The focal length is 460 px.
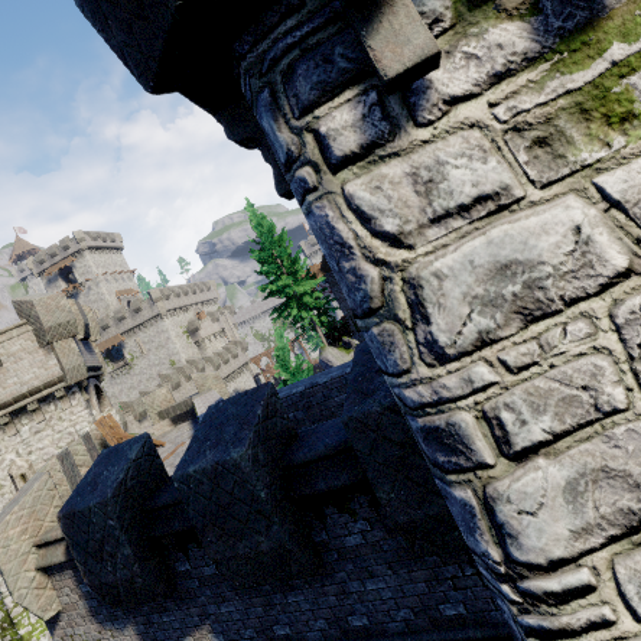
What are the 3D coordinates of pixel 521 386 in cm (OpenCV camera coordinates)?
(109, 34, 256)

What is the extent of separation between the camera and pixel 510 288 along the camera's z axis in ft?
8.18

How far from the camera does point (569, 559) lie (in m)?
2.66

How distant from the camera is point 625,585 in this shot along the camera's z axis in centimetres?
263

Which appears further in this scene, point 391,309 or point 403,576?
point 403,576

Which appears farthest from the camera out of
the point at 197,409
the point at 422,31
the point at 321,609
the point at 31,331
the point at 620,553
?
the point at 31,331

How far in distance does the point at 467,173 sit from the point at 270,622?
23.3 ft

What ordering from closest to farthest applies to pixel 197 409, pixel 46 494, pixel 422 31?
pixel 422 31
pixel 46 494
pixel 197 409

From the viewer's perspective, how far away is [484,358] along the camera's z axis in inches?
101

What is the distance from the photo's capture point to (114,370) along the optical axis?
230 ft

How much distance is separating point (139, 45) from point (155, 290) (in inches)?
2698

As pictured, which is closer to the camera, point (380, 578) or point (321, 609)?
point (380, 578)

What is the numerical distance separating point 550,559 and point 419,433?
0.92 m

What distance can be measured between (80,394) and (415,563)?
1688 centimetres

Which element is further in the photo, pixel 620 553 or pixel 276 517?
pixel 276 517

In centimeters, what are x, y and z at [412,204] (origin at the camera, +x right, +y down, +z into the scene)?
(51, -65, 252)

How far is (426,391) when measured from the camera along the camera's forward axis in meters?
2.73

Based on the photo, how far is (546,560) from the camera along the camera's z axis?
2690mm

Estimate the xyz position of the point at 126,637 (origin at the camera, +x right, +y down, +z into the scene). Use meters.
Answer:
(-3.36, 5.42, 8.63)

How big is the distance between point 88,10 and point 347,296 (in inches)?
93.0

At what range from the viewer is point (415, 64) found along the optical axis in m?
2.23

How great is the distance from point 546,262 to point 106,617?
31.9ft

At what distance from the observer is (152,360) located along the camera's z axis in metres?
69.3
